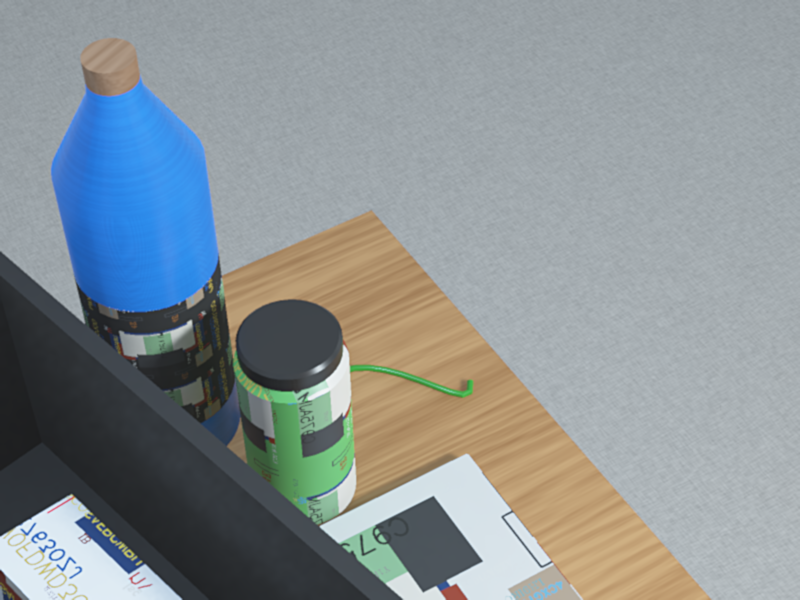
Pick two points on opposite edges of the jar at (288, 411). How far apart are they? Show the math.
Physical size ≈ 6.6 cm
Endpoints: (240, 415), (351, 408)
Size in pixels = √((351 − 240)² + (415 − 408)²) = 111 px
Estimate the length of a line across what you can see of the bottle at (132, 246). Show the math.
Physical size ≈ 8.6 cm
Endpoints: (69, 255), (215, 235)
Size in pixels = √((215 − 69)² + (255 − 235)²) = 147 px
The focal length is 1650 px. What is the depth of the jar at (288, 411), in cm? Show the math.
Distance = focal length × physical size / size in pixels = 1650 × 6.6 / 111 = 98.1 cm
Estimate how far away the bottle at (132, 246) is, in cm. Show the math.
Distance = focal length × physical size / size in pixels = 1650 × 8.6 / 147 = 96.5 cm
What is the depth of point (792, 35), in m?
2.860
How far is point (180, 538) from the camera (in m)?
0.988
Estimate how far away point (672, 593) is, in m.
1.014
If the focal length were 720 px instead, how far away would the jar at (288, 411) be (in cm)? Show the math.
Distance = focal length × physical size / size in pixels = 720 × 6.6 / 111 = 42.8 cm
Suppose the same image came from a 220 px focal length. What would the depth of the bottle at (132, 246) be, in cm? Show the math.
Distance = focal length × physical size / size in pixels = 220 × 8.6 / 147 = 12.9 cm
